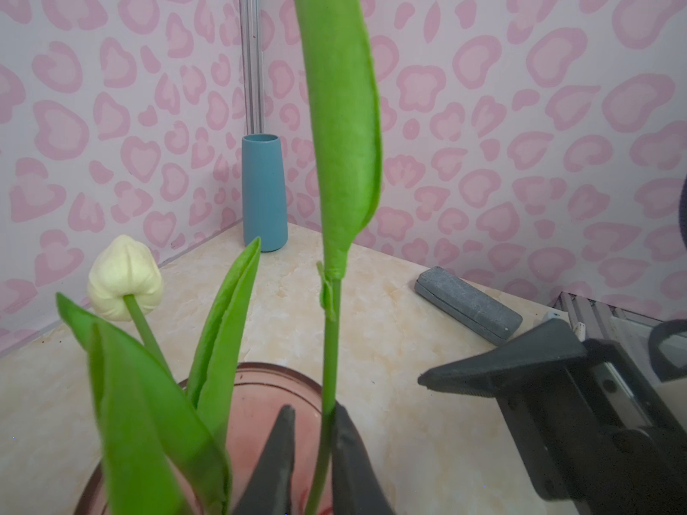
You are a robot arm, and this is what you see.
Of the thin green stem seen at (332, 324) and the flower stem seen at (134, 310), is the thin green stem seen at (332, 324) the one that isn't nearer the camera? no
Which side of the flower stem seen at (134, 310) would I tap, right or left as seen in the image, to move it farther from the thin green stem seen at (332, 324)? right
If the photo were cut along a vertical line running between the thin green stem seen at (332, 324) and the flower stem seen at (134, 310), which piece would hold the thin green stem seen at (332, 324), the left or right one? right
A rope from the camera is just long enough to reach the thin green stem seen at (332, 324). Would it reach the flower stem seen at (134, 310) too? no
